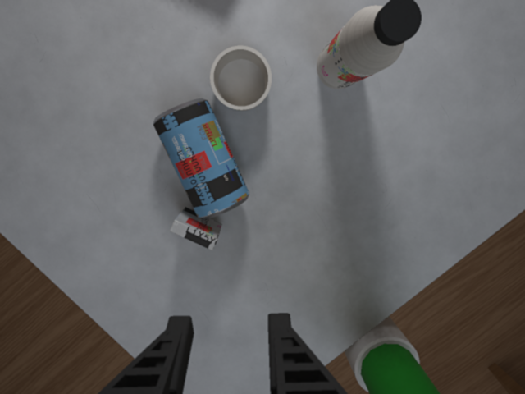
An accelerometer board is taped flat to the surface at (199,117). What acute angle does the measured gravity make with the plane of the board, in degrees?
53 deg

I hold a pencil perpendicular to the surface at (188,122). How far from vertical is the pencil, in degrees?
13 deg

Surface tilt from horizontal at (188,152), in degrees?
10 deg

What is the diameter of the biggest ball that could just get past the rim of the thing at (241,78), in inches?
2.3 inches

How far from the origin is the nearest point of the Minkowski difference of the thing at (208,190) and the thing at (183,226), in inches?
0.2 inches

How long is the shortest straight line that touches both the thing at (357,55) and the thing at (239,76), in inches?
2.3 inches

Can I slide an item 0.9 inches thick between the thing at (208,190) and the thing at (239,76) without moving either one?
no

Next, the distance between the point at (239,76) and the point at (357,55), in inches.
6.3 inches

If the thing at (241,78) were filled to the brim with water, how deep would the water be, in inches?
1.6 inches

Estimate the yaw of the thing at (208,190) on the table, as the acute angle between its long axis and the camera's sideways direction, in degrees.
67 deg

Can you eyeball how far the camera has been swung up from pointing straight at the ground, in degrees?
11 deg

